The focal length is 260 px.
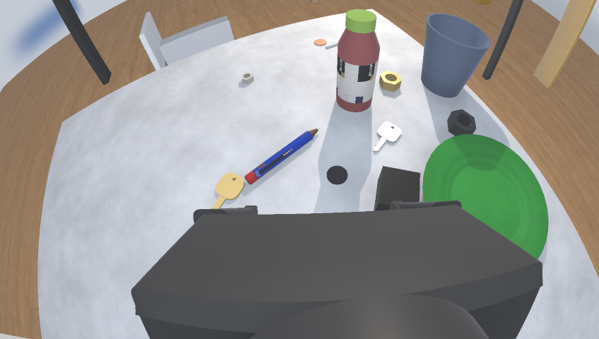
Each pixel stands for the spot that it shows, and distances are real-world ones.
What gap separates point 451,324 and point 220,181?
25.9cm

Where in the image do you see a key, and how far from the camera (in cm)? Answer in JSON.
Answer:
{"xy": [228, 188], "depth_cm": 25.9}

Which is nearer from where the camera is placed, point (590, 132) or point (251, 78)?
point (251, 78)

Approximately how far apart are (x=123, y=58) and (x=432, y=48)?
234.3cm

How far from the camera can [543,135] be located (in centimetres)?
102.6

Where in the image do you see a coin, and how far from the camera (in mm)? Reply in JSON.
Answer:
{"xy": [337, 174], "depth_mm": 260}

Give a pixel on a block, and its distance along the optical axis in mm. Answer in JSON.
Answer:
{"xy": [396, 187], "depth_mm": 220}

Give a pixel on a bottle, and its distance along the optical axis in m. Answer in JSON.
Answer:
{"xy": [357, 61], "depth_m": 0.244}

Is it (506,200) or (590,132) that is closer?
(506,200)

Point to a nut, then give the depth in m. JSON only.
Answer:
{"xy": [463, 119], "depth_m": 0.279}

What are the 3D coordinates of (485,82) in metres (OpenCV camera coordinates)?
(1.127, -0.524, 1.256)

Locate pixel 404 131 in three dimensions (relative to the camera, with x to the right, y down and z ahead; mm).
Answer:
(121, -44, 286)

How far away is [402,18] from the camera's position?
167.4 cm

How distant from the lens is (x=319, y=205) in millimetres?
246

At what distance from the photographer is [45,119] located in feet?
4.902

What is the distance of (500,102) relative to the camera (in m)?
1.169

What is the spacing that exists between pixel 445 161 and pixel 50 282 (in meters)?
0.500

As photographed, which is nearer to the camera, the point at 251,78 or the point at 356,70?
the point at 356,70

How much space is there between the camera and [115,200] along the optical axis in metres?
0.265

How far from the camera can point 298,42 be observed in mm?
399

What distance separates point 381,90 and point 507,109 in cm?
136.1

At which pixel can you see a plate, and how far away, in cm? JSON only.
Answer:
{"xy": [489, 188], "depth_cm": 23.4}

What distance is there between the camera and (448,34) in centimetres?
29.3
